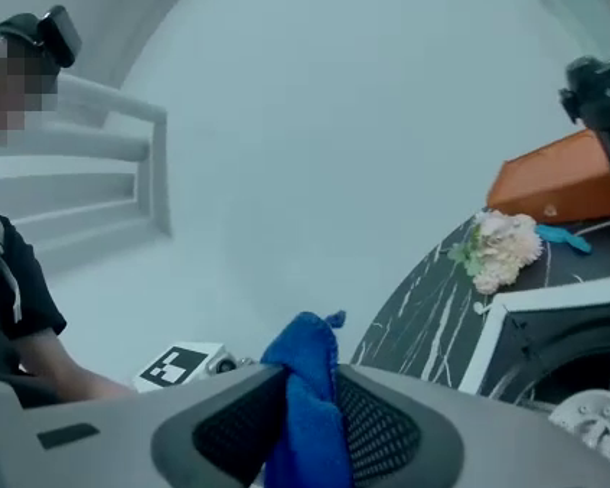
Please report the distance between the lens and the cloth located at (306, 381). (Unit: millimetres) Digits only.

93

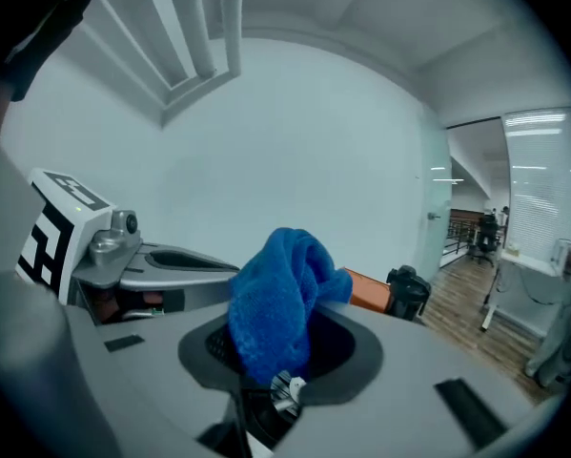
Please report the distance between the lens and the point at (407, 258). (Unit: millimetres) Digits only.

1370

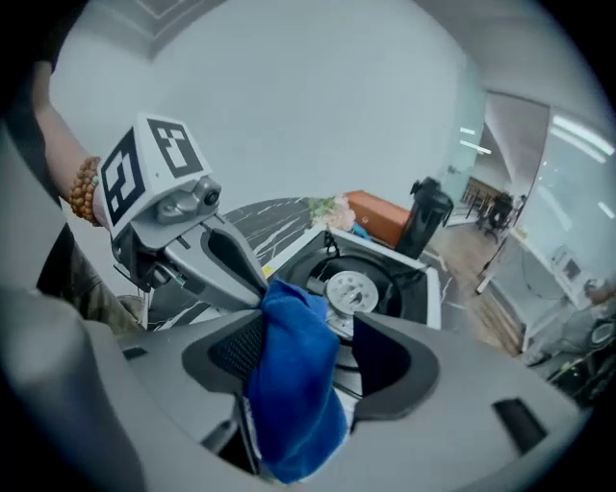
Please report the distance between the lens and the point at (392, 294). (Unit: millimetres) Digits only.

180

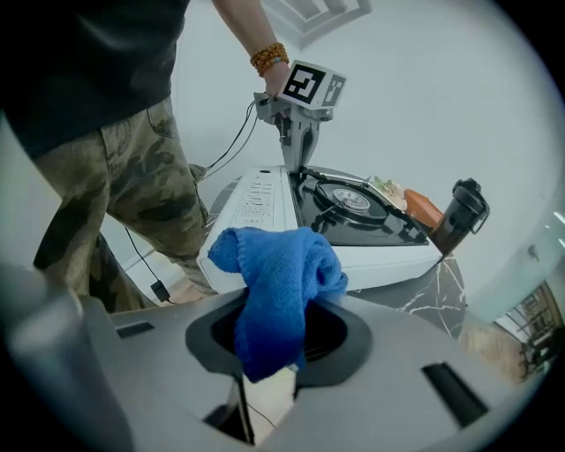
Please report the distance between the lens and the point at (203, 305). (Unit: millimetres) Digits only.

66

